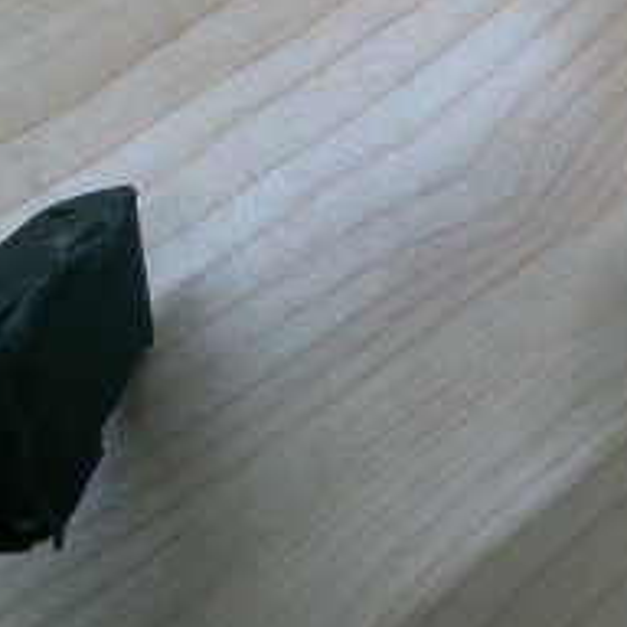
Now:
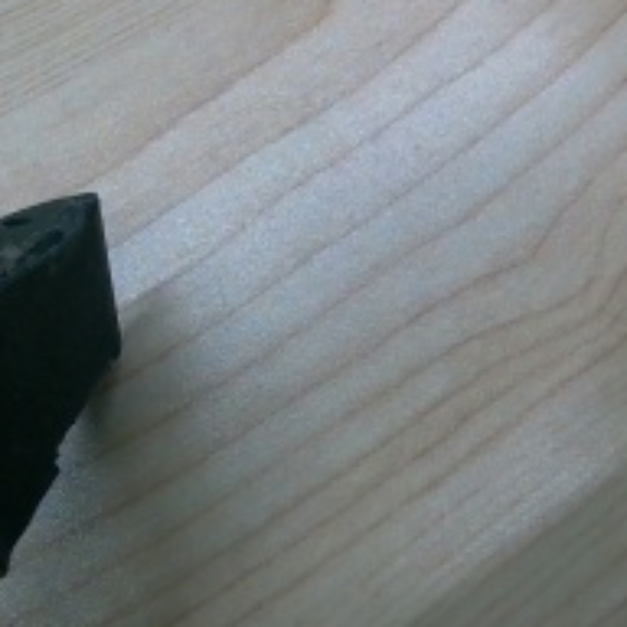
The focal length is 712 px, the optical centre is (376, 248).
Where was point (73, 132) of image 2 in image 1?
[40, 72]
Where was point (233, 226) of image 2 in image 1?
[189, 152]
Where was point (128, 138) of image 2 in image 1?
[92, 77]
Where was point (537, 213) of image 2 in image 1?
[471, 136]
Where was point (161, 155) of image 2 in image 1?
[122, 90]
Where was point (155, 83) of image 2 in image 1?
[117, 28]
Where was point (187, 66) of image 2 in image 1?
[147, 13]
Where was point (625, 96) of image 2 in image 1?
[554, 32]
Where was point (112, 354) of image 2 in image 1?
on the gripper
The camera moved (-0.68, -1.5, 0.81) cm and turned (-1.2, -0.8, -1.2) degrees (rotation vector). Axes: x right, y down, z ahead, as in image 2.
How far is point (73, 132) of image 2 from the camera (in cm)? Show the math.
In image 1: (40, 72)
Lens distortion: small
With the camera's turn undone = (40, 72) rotated by (1.2, 0.8, 1.2) degrees = (54, 50)
Shift in y = 50 - 132 = -82 px
Pixels from centre = 50 - 248 = -198 px
Depth = (focal length * move down - pixels from centre * move ahead) / shift = (712 * (-1.5) - (-198) * 0.81) / (-82) = (-1068 - (-160.38)) / (-82) = -907.62 / (-82) = 11.1 cm
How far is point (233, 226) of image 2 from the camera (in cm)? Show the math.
In image 1: (189, 152)
Lens distortion: small
With the camera's turn undone = (189, 152) rotated by (1.2, 0.8, 1.2) degrees = (201, 133)
Shift in y = 133 - 226 = -93 px
Pixels from centre = 133 - 248 = -115 px
Depth = (focal length * move down - pixels from centre * move ahead) / shift = (712 * (-1.5) - (-115) * 0.81) / (-93) = (-1068 - (-93.15)) / (-93) = -974.85 / (-93) = 10.5 cm
